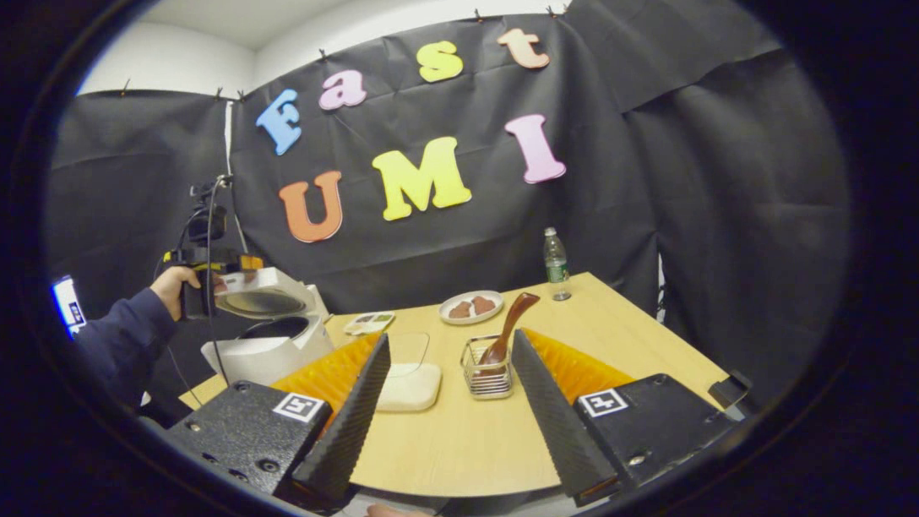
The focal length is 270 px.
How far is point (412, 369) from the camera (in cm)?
49.2
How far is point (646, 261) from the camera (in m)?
0.887
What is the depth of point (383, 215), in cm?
103.4
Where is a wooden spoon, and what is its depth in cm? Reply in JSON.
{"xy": [494, 355], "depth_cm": 38.5}
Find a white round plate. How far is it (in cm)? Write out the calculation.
Pixel: (490, 296)
Edges: (440, 315), (503, 299)
Apparent size = √((503 - 440)² + (315 - 299)²) = 65 px
Physical size ≈ 19.9 cm
Depth = focal length · physical size / apparent size = 270 · 19.9 / 65 = 82.7 cm
